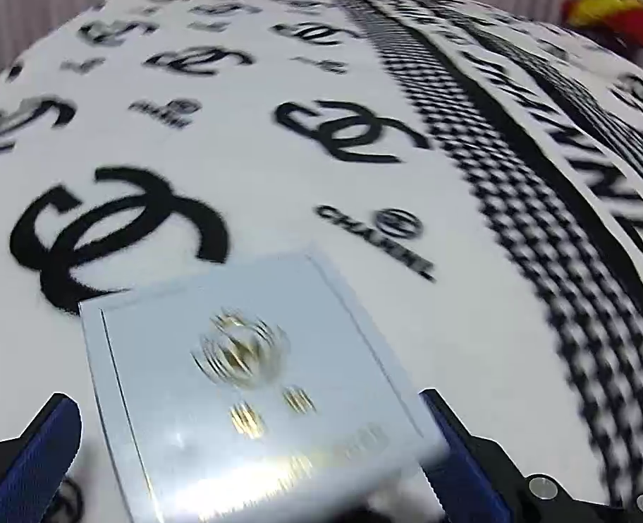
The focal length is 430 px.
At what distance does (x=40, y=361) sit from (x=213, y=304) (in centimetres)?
9.7

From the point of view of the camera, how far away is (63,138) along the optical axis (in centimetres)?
26.7

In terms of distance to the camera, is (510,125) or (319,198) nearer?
(319,198)

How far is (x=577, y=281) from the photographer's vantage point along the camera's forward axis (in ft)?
0.70

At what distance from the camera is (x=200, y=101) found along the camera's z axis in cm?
32.6

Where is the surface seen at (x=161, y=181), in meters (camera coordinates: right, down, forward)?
(-0.089, -0.046, 0.232)

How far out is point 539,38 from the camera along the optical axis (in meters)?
0.81

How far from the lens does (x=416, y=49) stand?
520 millimetres

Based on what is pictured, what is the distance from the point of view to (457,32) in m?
0.68

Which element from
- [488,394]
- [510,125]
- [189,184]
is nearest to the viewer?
[488,394]

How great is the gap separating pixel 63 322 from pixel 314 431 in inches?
4.95

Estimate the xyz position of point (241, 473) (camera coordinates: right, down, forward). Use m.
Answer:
(-0.013, 0.038, 0.071)

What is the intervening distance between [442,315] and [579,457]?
0.09 metres

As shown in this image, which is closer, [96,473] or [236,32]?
[96,473]

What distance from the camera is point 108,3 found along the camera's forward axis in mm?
614

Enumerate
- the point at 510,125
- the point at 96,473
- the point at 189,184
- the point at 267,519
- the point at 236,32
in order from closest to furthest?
the point at 267,519 < the point at 96,473 < the point at 189,184 < the point at 510,125 < the point at 236,32

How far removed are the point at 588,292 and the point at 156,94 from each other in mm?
349

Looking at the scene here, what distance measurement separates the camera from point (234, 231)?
8.20 inches

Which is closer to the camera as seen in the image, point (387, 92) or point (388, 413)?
point (388, 413)

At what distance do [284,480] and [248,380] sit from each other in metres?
0.02

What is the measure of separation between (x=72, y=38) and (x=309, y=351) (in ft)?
1.97

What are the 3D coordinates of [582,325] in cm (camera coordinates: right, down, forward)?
(13.4, 2.9, 19.0)

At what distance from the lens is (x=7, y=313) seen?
15.1 cm
